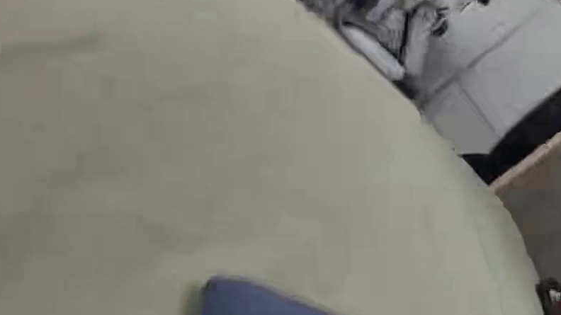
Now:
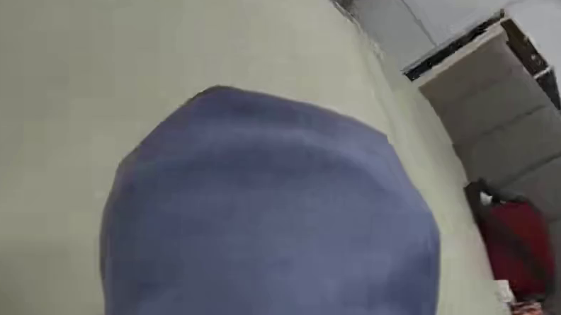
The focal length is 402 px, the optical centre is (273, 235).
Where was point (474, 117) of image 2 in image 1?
[545, 218]
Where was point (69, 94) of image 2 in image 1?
[287, 191]
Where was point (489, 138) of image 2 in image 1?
[559, 238]
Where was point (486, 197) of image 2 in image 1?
[556, 294]
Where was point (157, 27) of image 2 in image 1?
[323, 141]
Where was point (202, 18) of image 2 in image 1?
[346, 133]
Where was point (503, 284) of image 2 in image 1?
out of view
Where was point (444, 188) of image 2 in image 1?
[520, 285]
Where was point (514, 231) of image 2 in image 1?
out of view
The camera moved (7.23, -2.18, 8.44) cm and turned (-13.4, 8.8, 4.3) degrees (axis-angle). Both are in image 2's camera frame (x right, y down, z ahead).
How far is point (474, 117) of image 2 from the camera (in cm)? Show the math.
Match in image 1: (545, 218)
Lens distortion: too large to triangulate
Depth ≈ 110.6 cm
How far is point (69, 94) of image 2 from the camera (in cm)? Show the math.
Match in image 1: (287, 191)
Lens distortion: too large to triangulate
Depth ≈ 19.3 cm
